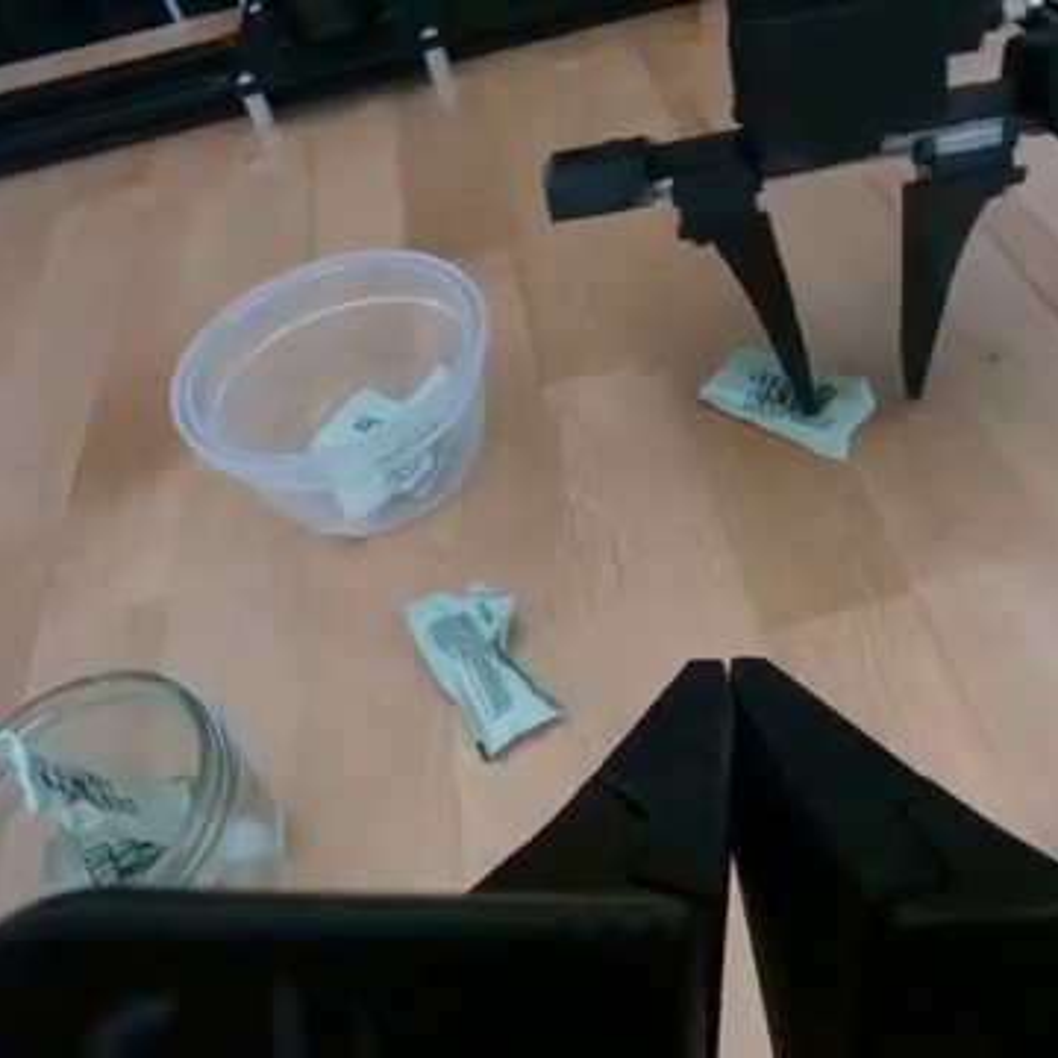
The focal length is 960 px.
To grasp the wider white plastic cup, the gripper must open about 10 cm.
